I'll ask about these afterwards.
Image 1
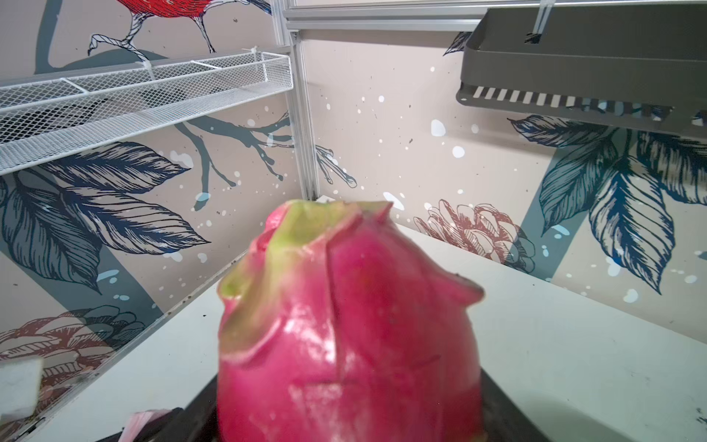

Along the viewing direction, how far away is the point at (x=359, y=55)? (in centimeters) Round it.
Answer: 52 centimeters
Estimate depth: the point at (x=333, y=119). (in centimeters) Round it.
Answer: 63 centimeters
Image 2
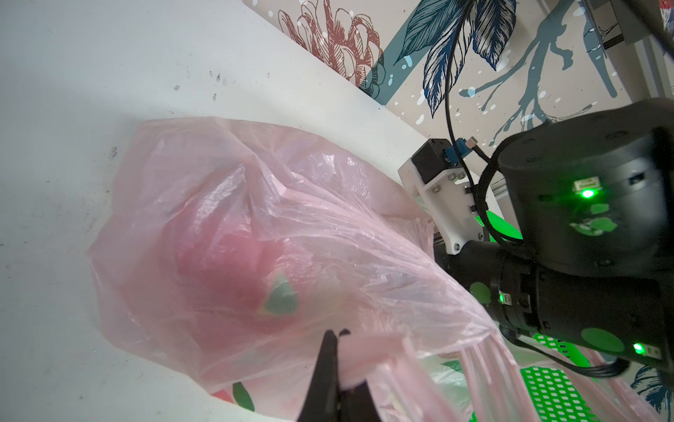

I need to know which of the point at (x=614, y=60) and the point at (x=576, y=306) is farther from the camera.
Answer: The point at (x=614, y=60)
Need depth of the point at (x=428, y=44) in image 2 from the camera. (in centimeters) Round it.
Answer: 52 centimeters
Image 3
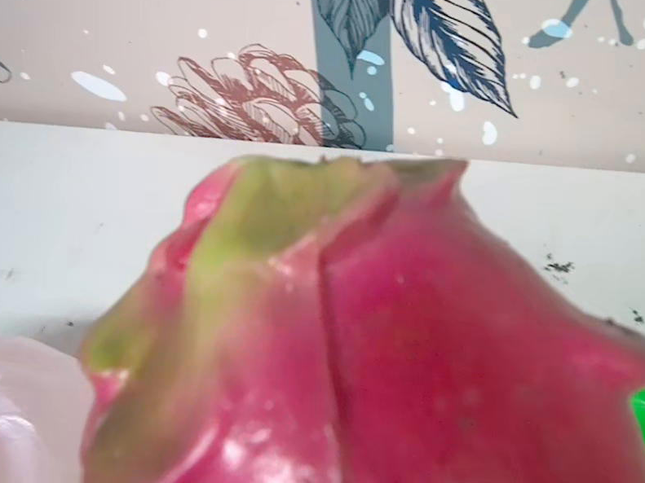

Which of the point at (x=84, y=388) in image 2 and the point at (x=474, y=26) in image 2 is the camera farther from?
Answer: The point at (x=474, y=26) in image 2
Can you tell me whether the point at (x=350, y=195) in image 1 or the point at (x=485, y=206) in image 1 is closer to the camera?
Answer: The point at (x=485, y=206) in image 1
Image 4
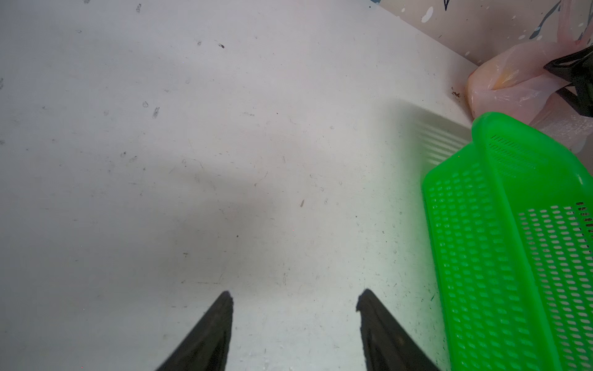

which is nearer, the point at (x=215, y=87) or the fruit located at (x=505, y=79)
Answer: The point at (x=215, y=87)
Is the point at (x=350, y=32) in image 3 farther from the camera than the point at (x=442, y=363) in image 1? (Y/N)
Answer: Y
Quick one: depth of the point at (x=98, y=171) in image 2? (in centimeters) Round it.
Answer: 20 centimeters
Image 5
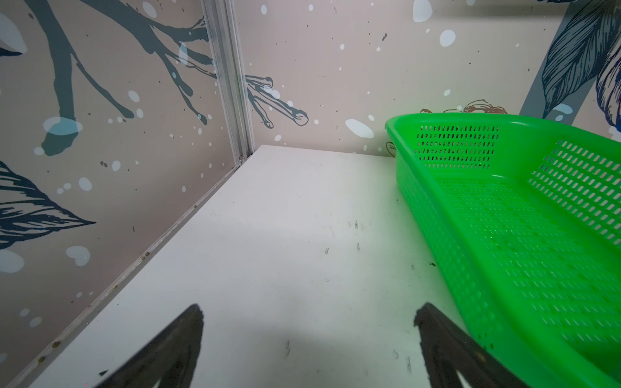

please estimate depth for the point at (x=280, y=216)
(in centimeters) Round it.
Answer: 32 centimeters
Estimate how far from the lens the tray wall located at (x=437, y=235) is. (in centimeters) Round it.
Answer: 23 centimeters
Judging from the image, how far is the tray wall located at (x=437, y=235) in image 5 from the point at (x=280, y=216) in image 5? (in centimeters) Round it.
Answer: 20 centimeters
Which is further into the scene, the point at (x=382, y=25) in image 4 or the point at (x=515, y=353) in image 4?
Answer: The point at (x=382, y=25) in image 4
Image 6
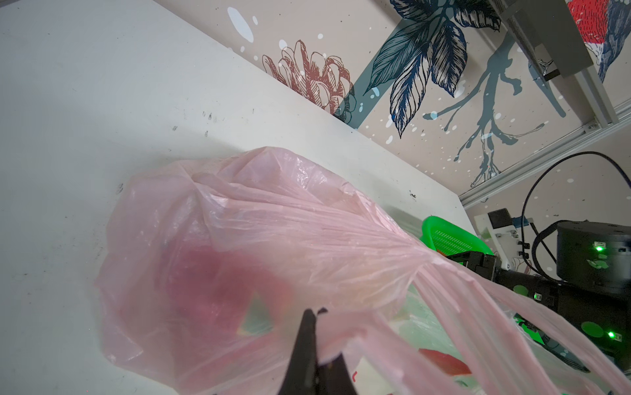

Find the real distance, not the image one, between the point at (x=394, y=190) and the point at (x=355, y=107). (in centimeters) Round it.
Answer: 24 centimeters
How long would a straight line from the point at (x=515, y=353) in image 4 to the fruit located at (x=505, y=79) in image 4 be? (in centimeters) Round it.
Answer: 40 centimeters
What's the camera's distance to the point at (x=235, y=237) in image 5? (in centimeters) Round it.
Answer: 29 centimeters
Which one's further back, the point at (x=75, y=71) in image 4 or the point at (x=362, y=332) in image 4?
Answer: The point at (x=75, y=71) in image 4
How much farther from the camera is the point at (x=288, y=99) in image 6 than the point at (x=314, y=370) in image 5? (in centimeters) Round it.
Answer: 34 centimeters
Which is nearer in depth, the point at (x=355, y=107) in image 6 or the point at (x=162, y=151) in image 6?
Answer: The point at (x=162, y=151) in image 6
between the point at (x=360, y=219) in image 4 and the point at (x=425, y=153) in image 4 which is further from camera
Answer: The point at (x=425, y=153) in image 4
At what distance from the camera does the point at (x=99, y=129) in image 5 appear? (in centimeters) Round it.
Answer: 26 centimeters
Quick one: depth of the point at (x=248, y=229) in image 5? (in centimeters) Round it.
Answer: 30 centimeters
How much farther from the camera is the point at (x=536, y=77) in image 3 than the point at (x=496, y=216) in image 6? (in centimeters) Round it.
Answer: 20 centimeters
